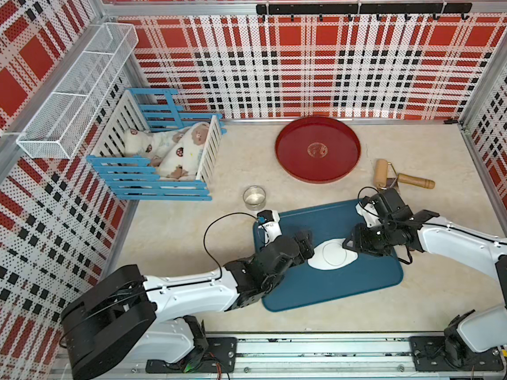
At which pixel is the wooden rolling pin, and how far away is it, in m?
(386, 177), 1.052 m
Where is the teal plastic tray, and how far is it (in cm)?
(257, 228), 94.7 cm
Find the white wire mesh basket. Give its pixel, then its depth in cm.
(58, 126), 70.5 cm
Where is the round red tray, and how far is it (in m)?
(323, 150), 1.143 m
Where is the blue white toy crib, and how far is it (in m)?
(143, 148), 1.059 m
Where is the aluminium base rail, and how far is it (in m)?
(442, 366), 0.731 m
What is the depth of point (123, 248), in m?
0.930
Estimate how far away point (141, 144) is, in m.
1.049
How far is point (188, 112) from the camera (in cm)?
127.0
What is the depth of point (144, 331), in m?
0.434
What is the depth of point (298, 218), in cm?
97.8
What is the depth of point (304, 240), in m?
0.777
